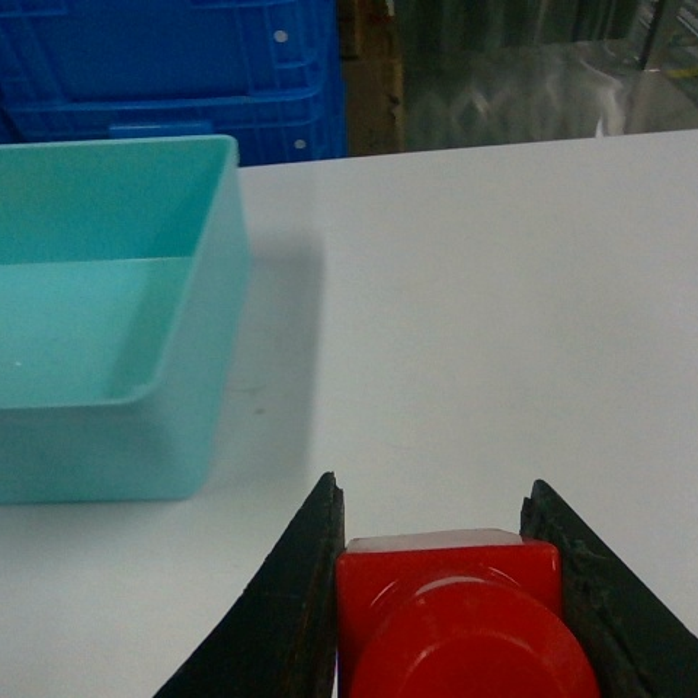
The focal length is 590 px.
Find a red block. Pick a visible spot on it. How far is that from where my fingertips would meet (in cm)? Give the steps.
Where the fingertips would meet: pixel (435, 494), depth: about 10.1 cm
Red block: pixel (450, 614), depth: about 6.5 cm
Ahead = object depth - fingertip depth = 6.5 - 10.1 = -3.6 cm
Right of the fingertips: about -0.2 cm
Down from the fingertips: about 0.5 cm
Straight-line distance = sqrt(ahead^2 + right^2 + down^2) = sqrt((-3.6)^2 + (-0.2)^2 + 0.5^2) = 3.6 cm
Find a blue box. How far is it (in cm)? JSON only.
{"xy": [55, 50], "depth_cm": 52.9}
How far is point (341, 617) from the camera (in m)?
0.075
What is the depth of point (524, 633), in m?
0.061
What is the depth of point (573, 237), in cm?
48.9
